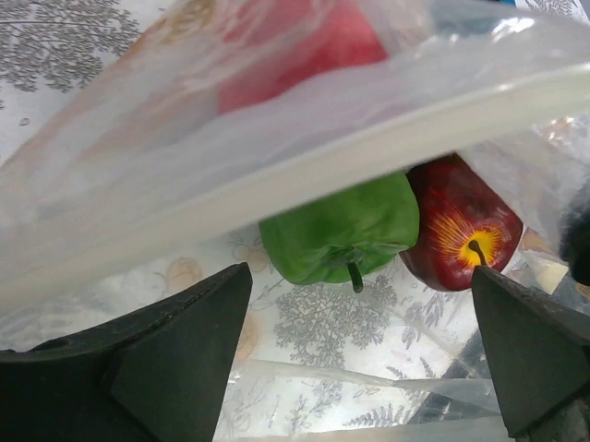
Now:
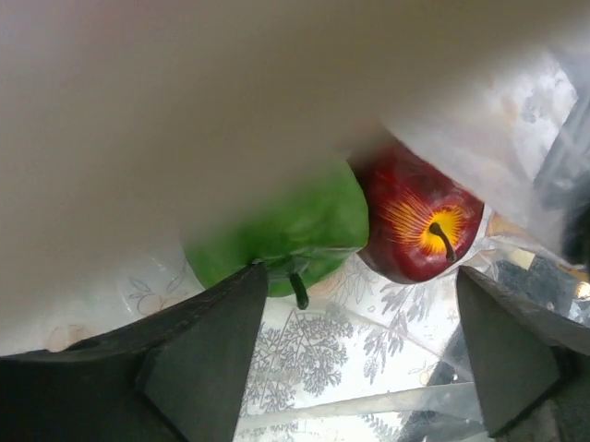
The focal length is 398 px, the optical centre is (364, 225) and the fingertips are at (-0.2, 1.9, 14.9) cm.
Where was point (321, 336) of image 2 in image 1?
[370, 301]
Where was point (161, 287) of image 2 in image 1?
[250, 240]
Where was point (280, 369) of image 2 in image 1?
[334, 322]
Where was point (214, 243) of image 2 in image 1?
[289, 225]
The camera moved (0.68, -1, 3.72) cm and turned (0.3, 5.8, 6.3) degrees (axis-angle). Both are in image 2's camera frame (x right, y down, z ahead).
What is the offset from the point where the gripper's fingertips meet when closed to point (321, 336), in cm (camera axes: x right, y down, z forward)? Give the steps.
In image 1: (370, 301)
Lens distortion: small
Without the rotation = (370, 301) rotated by (-0.3, -5.8, -6.3) degrees = (338, 304)
Disparity in y = 304 − 336 = -32 px
Pixels from centre = 304 − 225 = 79 px
Depth = (focal length × move down − pixels from centre × move ahead) / disparity = (398 × (-1) − 79 × 3.72) / (-32) = (-398 − 293.88) / (-32) = -691.88 / (-32) = 21.6 cm
Right of the camera = (x − centre x) × depth / focal length = (321 − 364) × 21.6 / 398 = -2.3 cm
Down from the camera = (y − centre y) × depth / focal length = (336 − 225) × 21.6 / 398 = 6.0 cm
Offset = (right, down, depth) − fingertips = (-2.3, 6.0, 21.6) − (-0.2, 1.9, 14.9) = (-2.1, 4.1, 6.7) cm
Would the fingertips close on that exact spot? no
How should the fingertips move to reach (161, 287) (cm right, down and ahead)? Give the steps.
In image 1: (250, 240)
Lens distortion: small
Without the rotation = (250, 240) rotated by (-0.3, -5.8, -6.3) degrees = (208, 258)
Disparity in x = 208 − 161 = 47 px
Pixels from centre = 208 − 364 = -156 px
Depth = (focal length × move right − pixels from centre × move ahead) / disparity = (398 × 0.68 − (-156) × 3.72) / 47 = (270.64 − (-580.32)) / 47 = 850.96 / 47 = 18.1 cm
Right of the camera = (x − centre x) × depth / focal length = (161 − 364) × 18.1 / 398 = -9.2 cm
Down from the camera = (y − centre y) × depth / focal length = (287 − 225) × 18.1 / 398 = 2.8 cm
Offset = (right, down, depth) − fingertips = (-9.2, 2.8, 18.1) − (-0.2, 1.9, 14.9) = (-9.0, 0.9, 3.2) cm
Would the fingertips close on that exact spot? no
